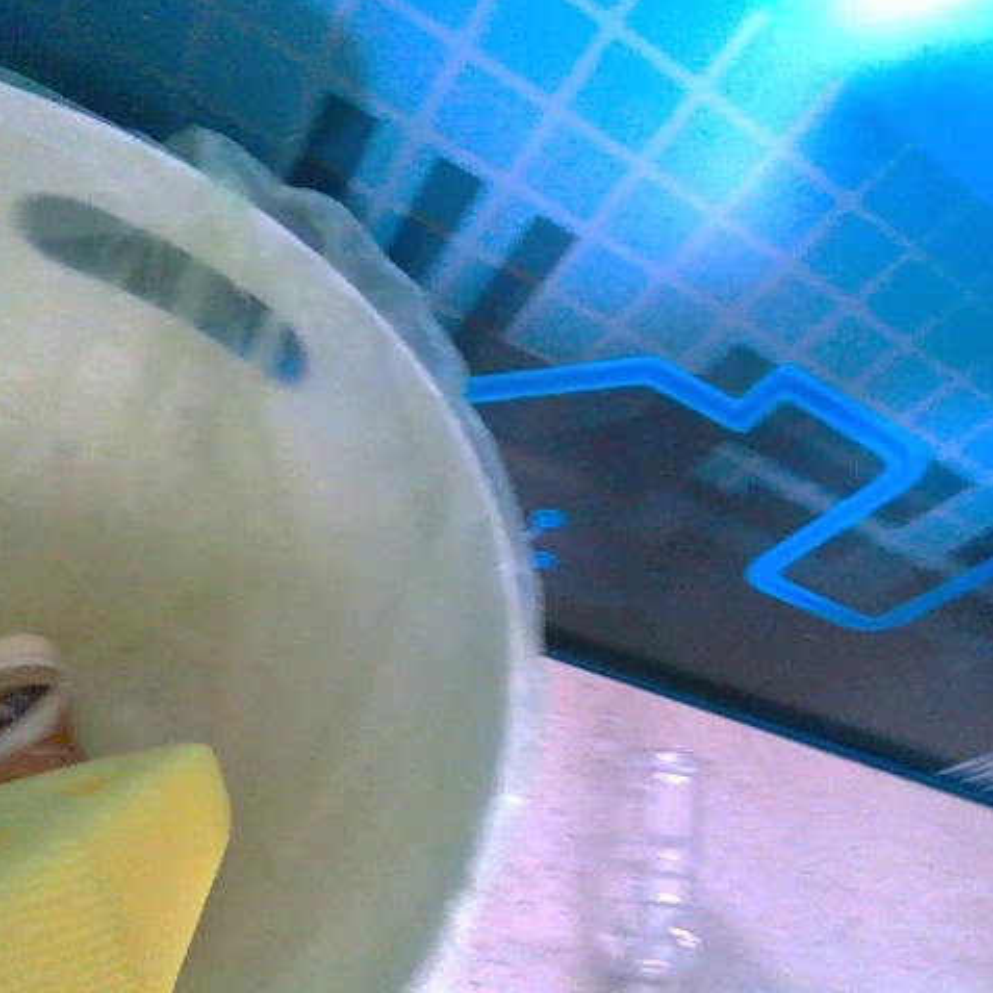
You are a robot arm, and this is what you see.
> side-to-side offset of the brown-capped bottle at x=17, y=713 from fingertips
A: 10.9 inches to the right
B: 10.9 inches to the left
B
> find the forward offset of the brown-capped bottle at x=17, y=713 from the fingertips along the approach axis
A: 8.2 inches
B: 15.6 inches
A
